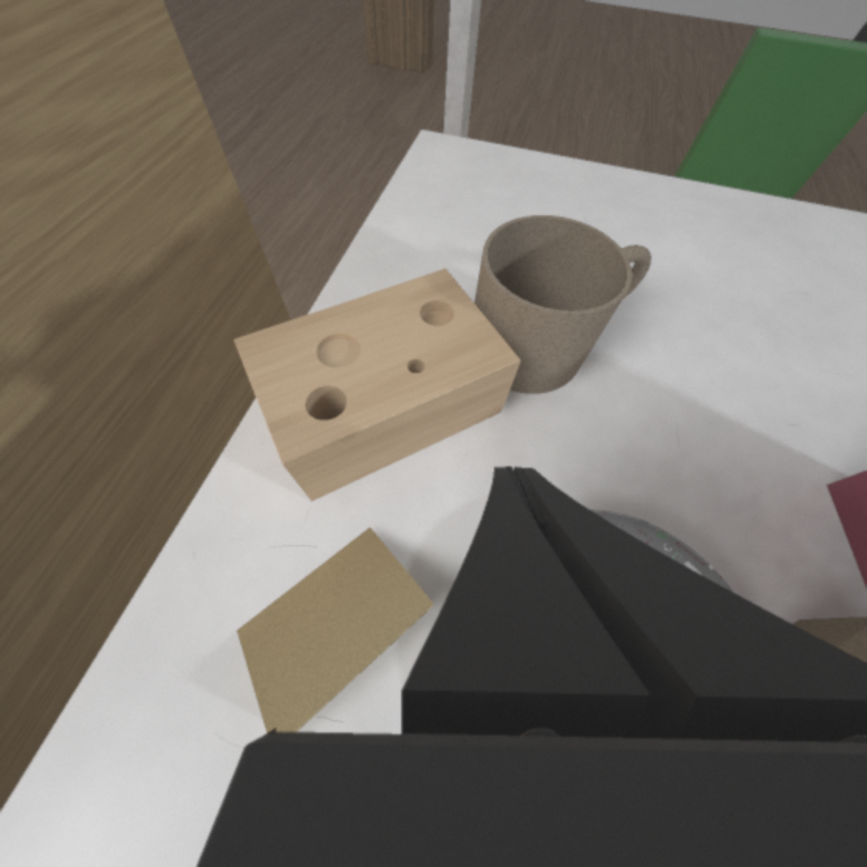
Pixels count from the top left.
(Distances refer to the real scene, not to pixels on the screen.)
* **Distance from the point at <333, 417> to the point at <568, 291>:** 0.18 metres
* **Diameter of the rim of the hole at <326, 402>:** 0.02 metres
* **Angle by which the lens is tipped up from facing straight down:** 28°
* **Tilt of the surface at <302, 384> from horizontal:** 1°
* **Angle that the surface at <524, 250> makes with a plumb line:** 0°
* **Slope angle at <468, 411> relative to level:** 90°
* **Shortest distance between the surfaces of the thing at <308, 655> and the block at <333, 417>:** 0.03 metres
